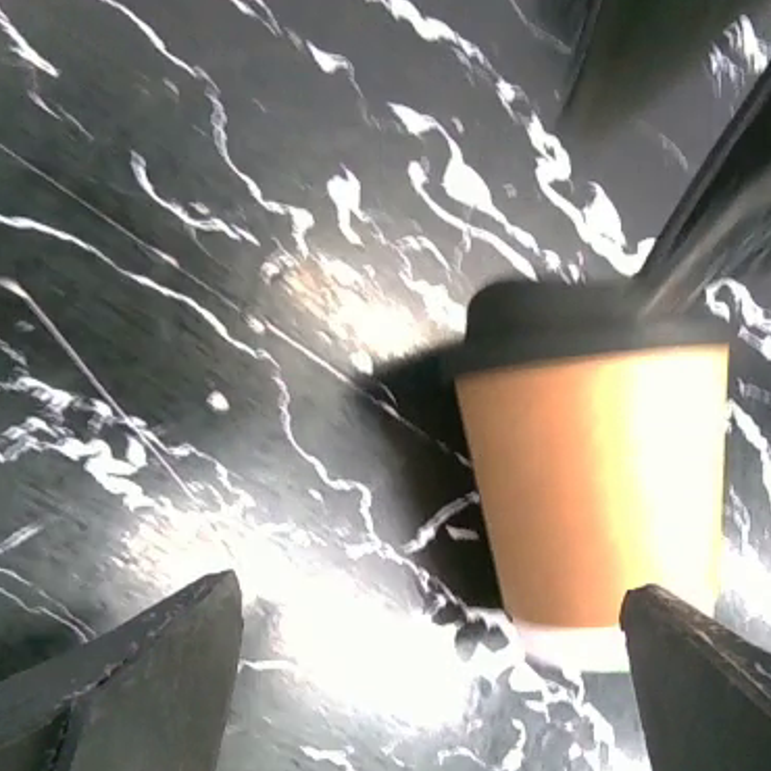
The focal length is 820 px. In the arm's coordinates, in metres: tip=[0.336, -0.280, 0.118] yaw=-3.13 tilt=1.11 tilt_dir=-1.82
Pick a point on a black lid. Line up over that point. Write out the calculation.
Black lid: at (521, 321)
Where the gripper would land: (277, 618)
Error right in the picture ≈ 0.044 m
Error up in the picture ≈ 0.077 m
Picture right, in the arm's axes = (cos(yaw), sin(yaw)) = (cos(-3.13), sin(-3.13)) = (-1.000, -0.012)
Picture up, in the arm's axes = (-sin(yaw), cos(yaw)) = (0.012, -1.000)
Move = error right · picture right + error up · picture up = 0.044 · (-1.000, -0.012) + 0.077 · (0.012, -1.000) = (-0.043, -0.078) m
Target = tip + move = (0.336, -0.280) + (-0.043, -0.078) = (0.293, -0.358) m
Length of the move = √((-0.043)² + (-0.078)²) = 0.089 m
Lined up before the move (within 0.02 m)? 0.089 ≥ 0.02, so no
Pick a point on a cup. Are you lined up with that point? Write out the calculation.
Cup: at (592, 401)
Where the gripper would land: (277, 618)
Error right in the picture ≈ 0.058 m
Error up in the picture ≈ 0.054 m
Picture right, in the arm's axes = (cos(yaw), sin(yaw)) = (cos(-3.13), sin(-3.13)) = (-1.000, -0.012)
Picture up, in the arm's axes = (-sin(yaw), cos(yaw)) = (0.012, -1.000)
Move = error right · picture right + error up · picture up = 0.058 · (-1.000, -0.012) + 0.054 · (0.012, -1.000) = (-0.057, -0.055) m
Target = tip + move = (0.336, -0.280) + (-0.057, -0.055) = (0.279, -0.335) m
Length of the move = √((-0.057)² + (-0.055)²) = 0.079 m
Lined up (within 0.02 m)? 0.079 ≥ 0.02, so no
